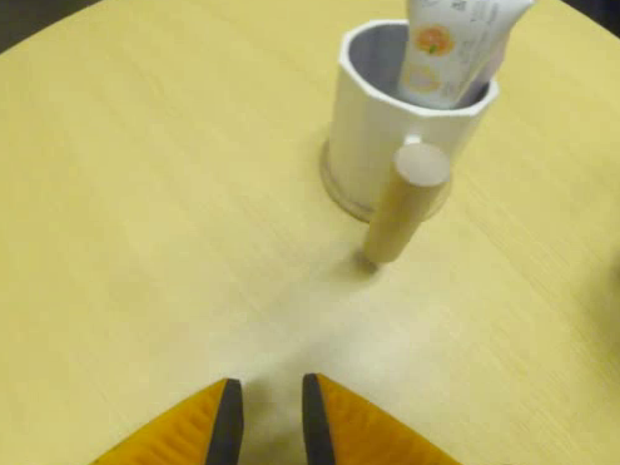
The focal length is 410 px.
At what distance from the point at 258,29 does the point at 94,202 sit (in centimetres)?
22.9

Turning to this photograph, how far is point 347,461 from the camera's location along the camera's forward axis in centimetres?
7.6

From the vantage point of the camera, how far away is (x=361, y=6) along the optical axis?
33.9cm

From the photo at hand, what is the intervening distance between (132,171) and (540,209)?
278 mm

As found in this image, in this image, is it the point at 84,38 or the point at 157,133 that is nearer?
the point at 157,133

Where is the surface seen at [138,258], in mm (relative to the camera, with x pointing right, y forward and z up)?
(-99, 216, -18)

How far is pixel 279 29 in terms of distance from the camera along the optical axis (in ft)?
1.04

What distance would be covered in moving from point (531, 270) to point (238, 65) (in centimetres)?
27.5

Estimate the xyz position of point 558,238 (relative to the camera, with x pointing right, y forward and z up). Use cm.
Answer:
(16.7, 22.9, -0.7)

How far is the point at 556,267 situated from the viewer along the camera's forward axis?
8.65 inches

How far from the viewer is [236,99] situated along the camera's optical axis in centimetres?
27.5

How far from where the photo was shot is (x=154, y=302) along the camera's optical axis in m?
0.20

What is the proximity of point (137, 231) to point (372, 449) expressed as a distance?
0.643ft

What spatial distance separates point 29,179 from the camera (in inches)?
9.47

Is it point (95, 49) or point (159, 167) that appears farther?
point (95, 49)

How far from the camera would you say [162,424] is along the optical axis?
3.61 inches

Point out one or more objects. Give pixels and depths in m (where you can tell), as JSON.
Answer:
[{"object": "toothpaste tube", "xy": [459, 31]}, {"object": "wooden peg handle", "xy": [405, 206]}, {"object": "light wooden table", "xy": [69, 199], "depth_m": 0.233}, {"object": "white cup", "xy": [382, 130]}, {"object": "round coaster", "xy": [341, 199]}]

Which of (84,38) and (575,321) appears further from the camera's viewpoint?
(84,38)
